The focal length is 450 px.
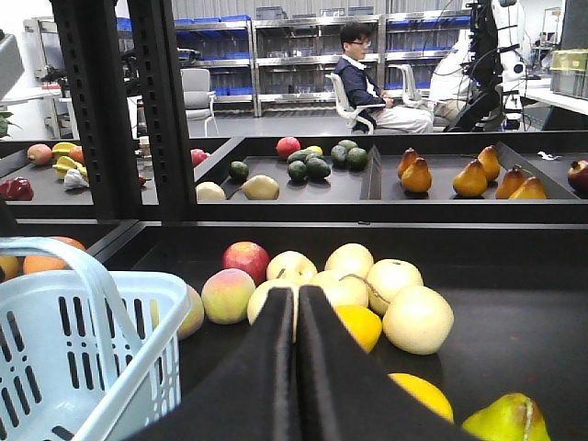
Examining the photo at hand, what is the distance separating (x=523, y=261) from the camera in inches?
30.18

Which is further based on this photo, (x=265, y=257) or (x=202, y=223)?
(x=202, y=223)

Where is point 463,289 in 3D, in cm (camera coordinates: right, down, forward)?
(26.2, 12.7, 70.4)

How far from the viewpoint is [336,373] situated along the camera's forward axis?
7.7 centimetres

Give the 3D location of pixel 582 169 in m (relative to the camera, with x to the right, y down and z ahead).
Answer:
(0.668, -0.089, 1.058)

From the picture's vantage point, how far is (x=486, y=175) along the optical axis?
1.152 metres

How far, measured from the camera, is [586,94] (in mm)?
2163

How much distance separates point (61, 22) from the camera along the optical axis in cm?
77.1

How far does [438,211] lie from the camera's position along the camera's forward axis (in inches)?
34.29

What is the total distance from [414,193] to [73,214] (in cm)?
79.8

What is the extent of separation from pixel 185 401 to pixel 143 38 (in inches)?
30.95

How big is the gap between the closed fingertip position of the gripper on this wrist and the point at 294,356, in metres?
0.010

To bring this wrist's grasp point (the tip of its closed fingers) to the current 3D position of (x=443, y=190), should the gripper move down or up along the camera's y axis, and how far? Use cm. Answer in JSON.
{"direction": "up", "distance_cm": 7.3}

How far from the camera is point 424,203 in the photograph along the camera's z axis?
86.9 centimetres

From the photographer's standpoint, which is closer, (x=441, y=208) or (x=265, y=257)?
(x=265, y=257)

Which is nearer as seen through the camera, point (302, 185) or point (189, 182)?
point (189, 182)

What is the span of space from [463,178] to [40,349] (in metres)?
0.934

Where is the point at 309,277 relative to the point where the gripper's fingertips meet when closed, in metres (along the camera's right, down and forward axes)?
(0.023, 0.073, 0.542)

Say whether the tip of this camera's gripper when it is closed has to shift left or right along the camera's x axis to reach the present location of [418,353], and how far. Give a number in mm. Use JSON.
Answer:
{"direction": "right", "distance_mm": 150}

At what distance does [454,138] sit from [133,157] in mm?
1038

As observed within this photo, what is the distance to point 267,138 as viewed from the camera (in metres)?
1.583

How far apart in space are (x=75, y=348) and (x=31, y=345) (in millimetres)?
42

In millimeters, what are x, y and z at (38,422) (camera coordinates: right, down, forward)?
(-263, 221, 472)

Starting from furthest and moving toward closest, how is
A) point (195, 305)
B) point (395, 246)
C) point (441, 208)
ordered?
1. point (441, 208)
2. point (395, 246)
3. point (195, 305)

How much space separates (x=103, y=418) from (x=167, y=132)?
1.940 ft

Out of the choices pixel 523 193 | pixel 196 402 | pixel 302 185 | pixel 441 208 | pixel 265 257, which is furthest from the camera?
pixel 302 185

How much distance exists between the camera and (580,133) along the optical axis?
1.445 metres
